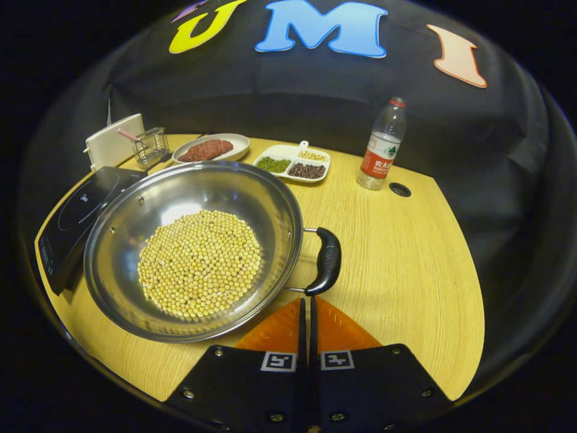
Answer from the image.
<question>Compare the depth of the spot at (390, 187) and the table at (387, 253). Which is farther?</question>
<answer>The spot at (390, 187)</answer>
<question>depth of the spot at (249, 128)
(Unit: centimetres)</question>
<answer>53.1 cm</answer>
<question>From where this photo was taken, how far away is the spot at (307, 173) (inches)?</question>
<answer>15.1 in</answer>
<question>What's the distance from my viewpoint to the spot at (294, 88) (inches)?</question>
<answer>15.9 in</answer>
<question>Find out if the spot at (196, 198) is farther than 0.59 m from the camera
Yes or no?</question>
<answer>No</answer>
